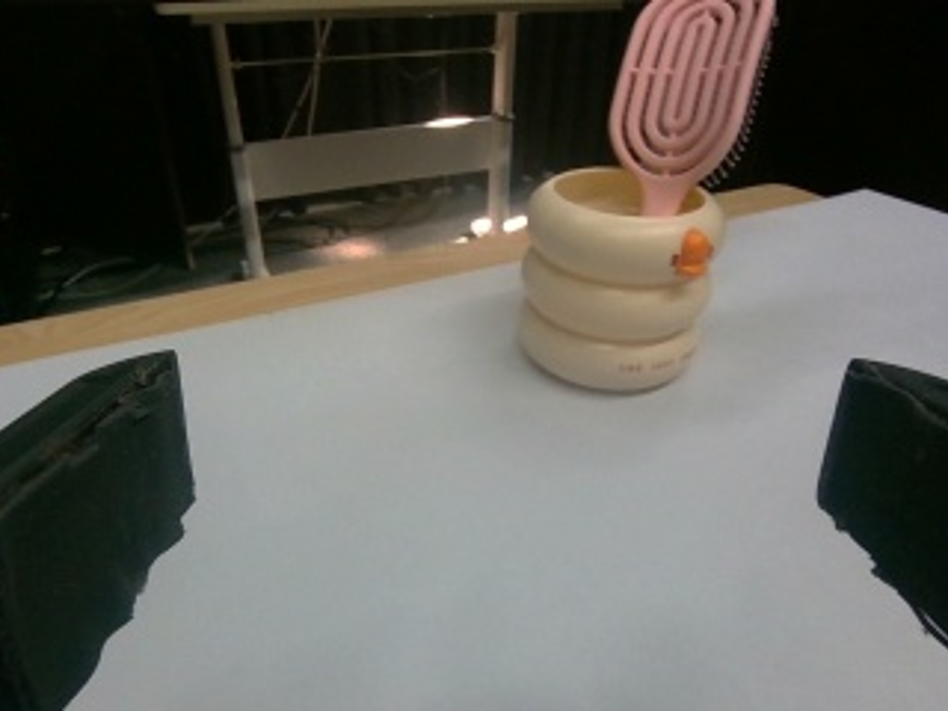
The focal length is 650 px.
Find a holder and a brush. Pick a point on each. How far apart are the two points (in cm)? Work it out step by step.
Holder: at (617, 279), depth ≈ 30.9 cm
Brush: at (688, 87), depth ≈ 31.6 cm
Gap in the image plane ≈ 10.3 cm
Depth gap = 31.6 - 30.9 = 0.7 cm
Straight-line distance = sqrt(gap in the image plane^2 + depth gap^2) = sqrt(10.3^2 + 0.7^2) = 10.3 cm
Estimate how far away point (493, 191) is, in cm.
195.6
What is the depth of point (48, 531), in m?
0.064
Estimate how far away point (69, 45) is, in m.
1.473
